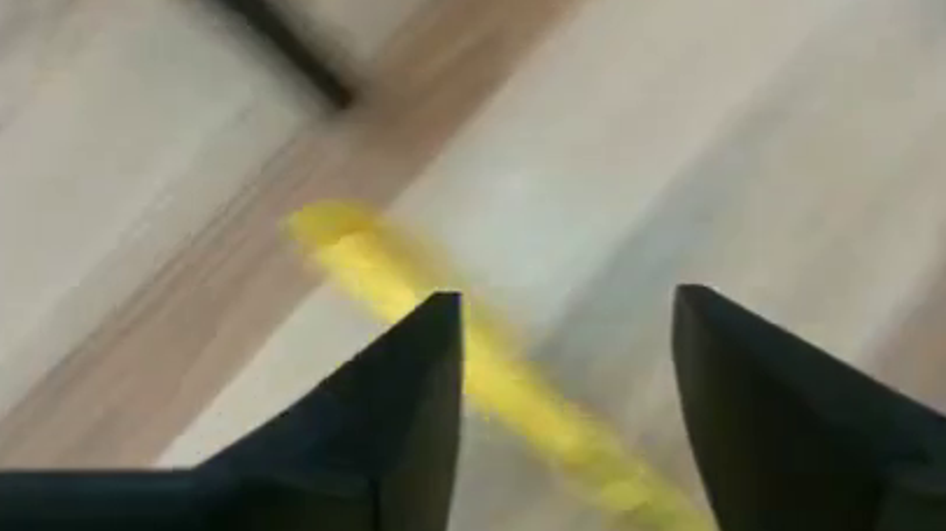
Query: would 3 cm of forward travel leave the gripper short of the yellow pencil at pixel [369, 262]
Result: yes
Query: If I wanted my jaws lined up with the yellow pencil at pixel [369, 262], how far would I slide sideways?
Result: 4.0 cm left
